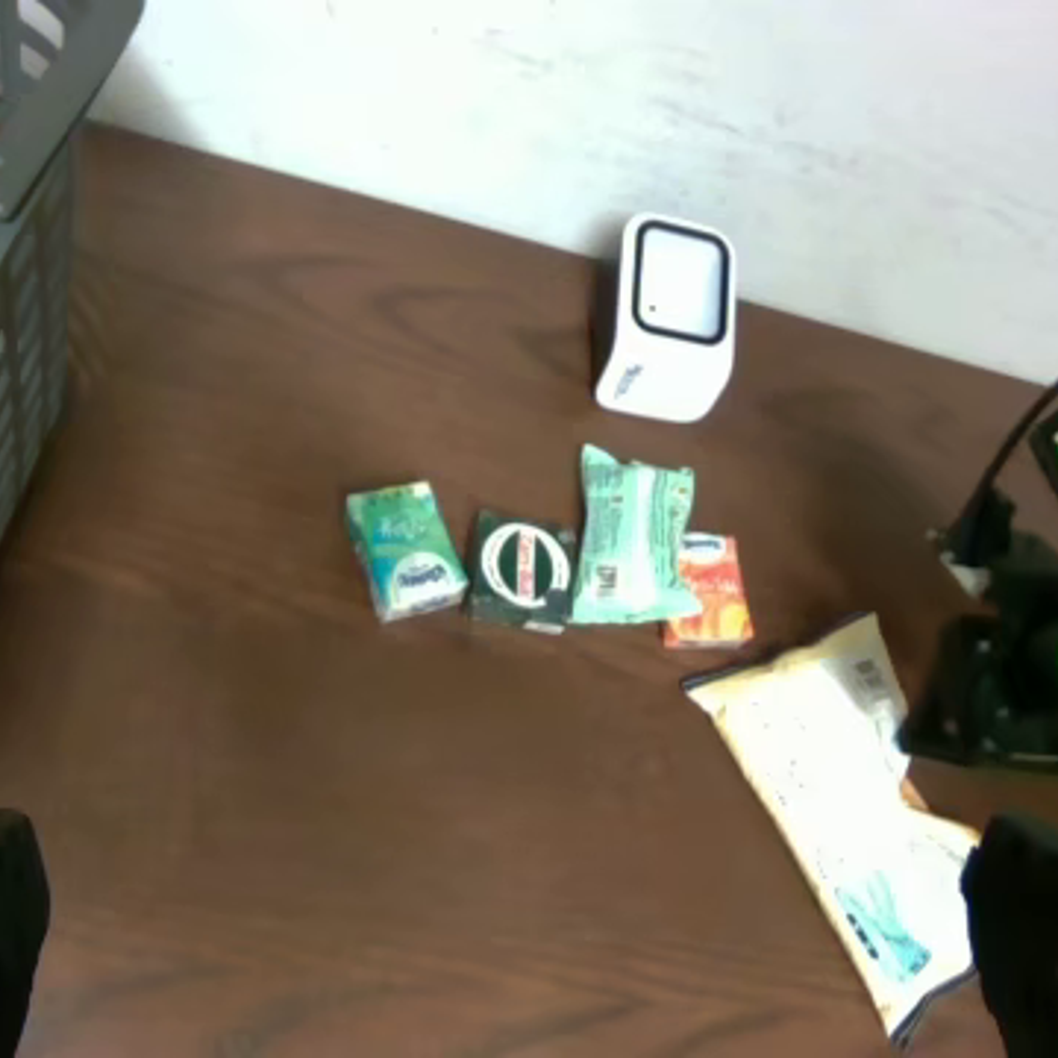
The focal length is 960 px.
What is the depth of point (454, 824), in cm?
51.5
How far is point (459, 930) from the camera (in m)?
0.490
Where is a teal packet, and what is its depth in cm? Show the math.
Location: (630, 586)
Edges: (636, 462), (636, 621)
Size in pixels = 621 − 462 = 159 px
True size ≈ 10.4 cm
Distance from the camera = focal length × true size / size in pixels = 960 × 10.4 / 159 = 62.8 cm
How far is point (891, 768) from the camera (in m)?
0.602
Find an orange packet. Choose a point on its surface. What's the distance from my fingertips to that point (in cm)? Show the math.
Where the fingertips would meet: at (486, 868), depth ≈ 9.5 cm
Orange packet: at (715, 627), depth ≈ 59.2 cm
Ahead = object depth − fingertip depth = 59.2 − 9.5 = 49.7 cm
Right of the fingertips ≈ 13.7 cm
Down from the fingertips ≈ 2.6 cm
Distance = √(ahead² + right² + down²) = √(49.7² + 13.7² + 2.6²) = 51.6 cm
